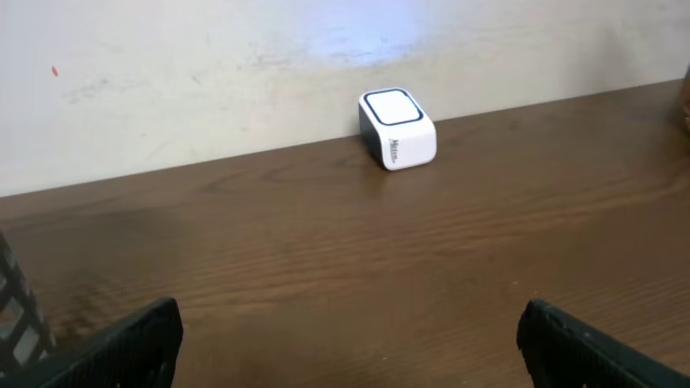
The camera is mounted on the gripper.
Q: Let's figure out how wide the white barcode scanner is.
Options: 0.031 m | 0.057 m | 0.106 m
A: 0.106 m
Q: distance camera the white barcode scanner
Options: 0.499 m | 0.191 m | 0.309 m
A: 0.499 m
